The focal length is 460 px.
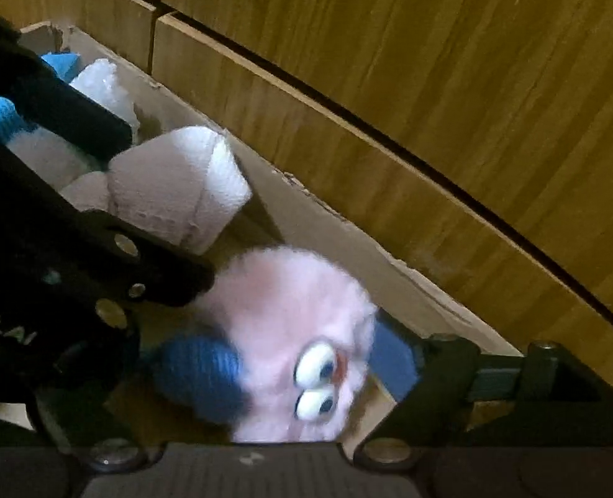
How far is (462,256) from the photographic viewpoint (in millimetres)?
150

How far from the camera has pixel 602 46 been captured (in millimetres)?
86

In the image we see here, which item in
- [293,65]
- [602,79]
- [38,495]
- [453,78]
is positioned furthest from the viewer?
[293,65]

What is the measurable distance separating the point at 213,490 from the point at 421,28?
11.6 centimetres

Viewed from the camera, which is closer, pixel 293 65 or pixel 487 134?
pixel 487 134

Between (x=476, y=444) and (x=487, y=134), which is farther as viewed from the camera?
(x=487, y=134)

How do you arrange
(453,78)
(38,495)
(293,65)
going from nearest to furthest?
(38,495)
(453,78)
(293,65)

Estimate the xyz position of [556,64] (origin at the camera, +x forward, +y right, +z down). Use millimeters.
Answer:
(96, 65, -44)

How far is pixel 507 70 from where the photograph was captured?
0.10m

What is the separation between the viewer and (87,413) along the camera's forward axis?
6.6 cm

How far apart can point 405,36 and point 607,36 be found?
5.7 cm

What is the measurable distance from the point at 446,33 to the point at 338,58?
0.120 ft

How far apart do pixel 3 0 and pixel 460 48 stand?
0.29m

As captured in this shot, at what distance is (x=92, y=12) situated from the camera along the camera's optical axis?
181 mm

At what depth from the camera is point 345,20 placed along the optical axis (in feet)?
0.40

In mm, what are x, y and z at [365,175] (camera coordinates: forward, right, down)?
(154, 20, -25)

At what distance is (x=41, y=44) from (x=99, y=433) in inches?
8.89

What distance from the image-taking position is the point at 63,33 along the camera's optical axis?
0.666ft

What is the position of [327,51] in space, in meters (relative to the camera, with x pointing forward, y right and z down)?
(0.133, 0.008, -0.061)

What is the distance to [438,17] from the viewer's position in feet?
0.35

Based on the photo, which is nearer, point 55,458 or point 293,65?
point 55,458

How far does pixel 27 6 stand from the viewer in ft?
0.68

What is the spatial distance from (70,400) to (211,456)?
1.11 inches
